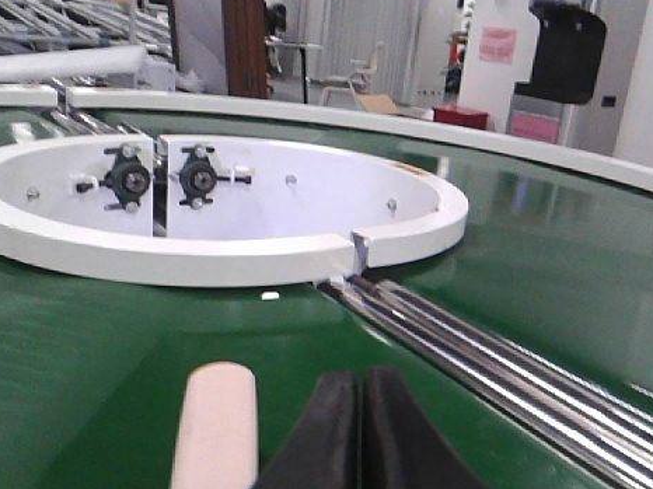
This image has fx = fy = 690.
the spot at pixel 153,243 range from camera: 0.644m
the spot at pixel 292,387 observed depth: 0.498m
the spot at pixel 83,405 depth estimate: 0.454m
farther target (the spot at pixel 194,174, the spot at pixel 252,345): the spot at pixel 194,174
